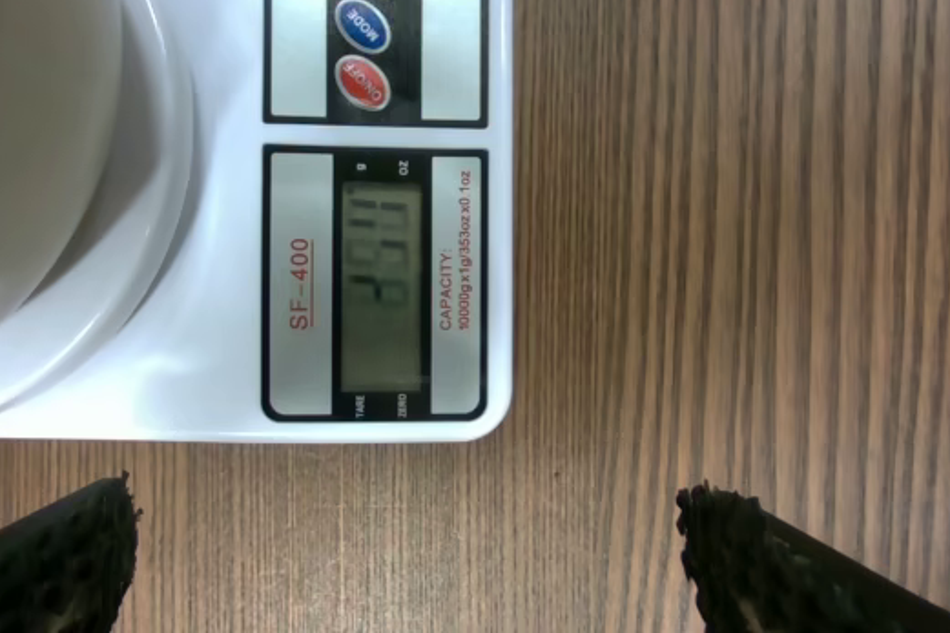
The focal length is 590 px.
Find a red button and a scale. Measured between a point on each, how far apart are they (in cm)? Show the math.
Red button: pixel (363, 84), depth ~ 14.7 cm
Scale: pixel (270, 303), depth ~ 14.5 cm
Difference across the image ~ 5.9 cm
Depth difference = 14.7 - 14.5 = 0.2 cm
Distance = sqrt(difference across the image**2 + depth difference**2) = sqrt(5.9**2 + 0.2**2) = 5.9 cm
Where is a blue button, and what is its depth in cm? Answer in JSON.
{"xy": [363, 28], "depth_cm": 14.7}
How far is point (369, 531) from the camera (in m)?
0.17
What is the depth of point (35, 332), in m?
0.14
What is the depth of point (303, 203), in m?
0.15
